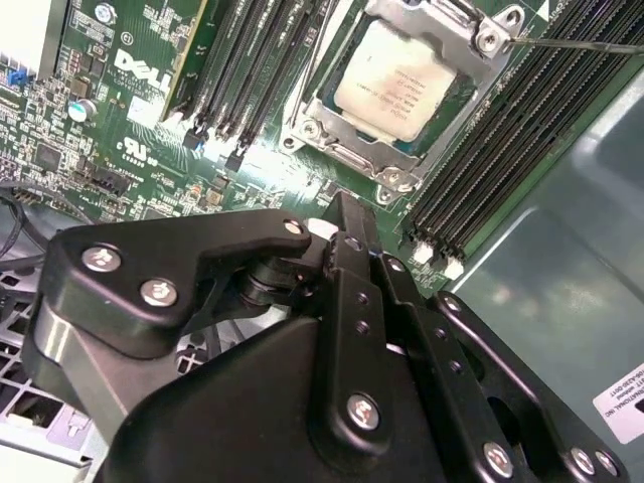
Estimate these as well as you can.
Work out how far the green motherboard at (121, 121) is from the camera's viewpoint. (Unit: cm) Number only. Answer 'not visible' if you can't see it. 19.0
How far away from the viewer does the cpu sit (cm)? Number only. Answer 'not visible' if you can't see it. 17.4
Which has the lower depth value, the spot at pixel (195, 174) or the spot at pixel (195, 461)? spot at pixel (195, 461)
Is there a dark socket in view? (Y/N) Y
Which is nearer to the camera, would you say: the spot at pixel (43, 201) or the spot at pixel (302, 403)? spot at pixel (302, 403)
